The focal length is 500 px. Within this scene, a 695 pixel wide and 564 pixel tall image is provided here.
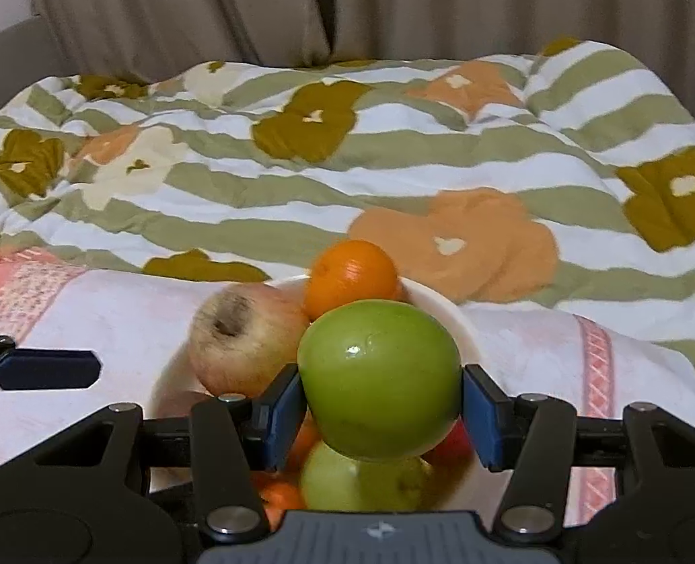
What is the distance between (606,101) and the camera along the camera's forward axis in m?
0.792

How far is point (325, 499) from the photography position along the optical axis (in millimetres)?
206

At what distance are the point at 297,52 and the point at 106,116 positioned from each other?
57.4 centimetres

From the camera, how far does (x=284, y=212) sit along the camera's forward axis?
0.763 m

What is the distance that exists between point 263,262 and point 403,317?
0.579 meters

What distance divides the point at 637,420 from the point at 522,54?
128.0 cm

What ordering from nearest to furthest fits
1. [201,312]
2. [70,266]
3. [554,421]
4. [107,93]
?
[554,421] → [201,312] → [70,266] → [107,93]

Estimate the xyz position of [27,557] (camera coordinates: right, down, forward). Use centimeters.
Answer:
(-3.9, 3.4, 4.5)

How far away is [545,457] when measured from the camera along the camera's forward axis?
0.242ft

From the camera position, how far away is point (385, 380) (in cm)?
12.3

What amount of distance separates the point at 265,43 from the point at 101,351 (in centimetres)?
109.6

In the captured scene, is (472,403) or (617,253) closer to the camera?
(472,403)

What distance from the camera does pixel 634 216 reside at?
1.988 feet

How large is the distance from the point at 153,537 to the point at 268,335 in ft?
0.663

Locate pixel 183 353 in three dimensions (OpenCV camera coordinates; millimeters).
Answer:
(-103, 46, 302)

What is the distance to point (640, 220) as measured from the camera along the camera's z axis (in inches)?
23.71

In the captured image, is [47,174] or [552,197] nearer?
[552,197]

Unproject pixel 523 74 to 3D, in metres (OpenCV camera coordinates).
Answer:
(0.395, -0.469, 1.022)

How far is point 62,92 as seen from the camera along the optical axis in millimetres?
1277

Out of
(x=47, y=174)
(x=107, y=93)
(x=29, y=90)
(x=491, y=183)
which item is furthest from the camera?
(x=107, y=93)

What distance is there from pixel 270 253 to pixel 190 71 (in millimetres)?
931

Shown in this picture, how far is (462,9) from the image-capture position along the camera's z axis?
1105mm

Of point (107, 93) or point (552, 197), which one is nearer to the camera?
point (552, 197)
